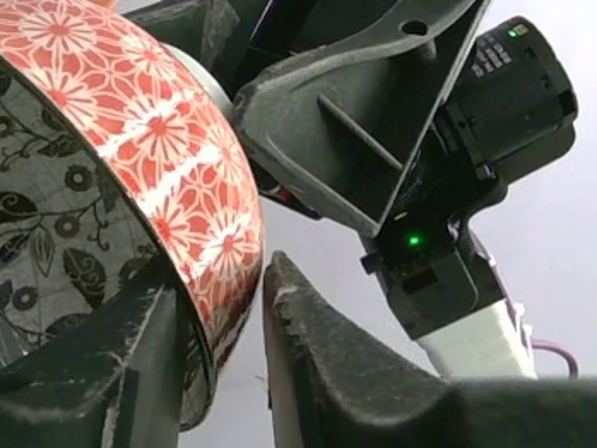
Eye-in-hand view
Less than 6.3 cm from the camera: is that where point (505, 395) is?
Yep

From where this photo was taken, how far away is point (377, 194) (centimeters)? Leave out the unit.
22.1

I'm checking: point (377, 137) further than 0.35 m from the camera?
Nope

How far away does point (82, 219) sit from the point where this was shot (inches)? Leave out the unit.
7.7

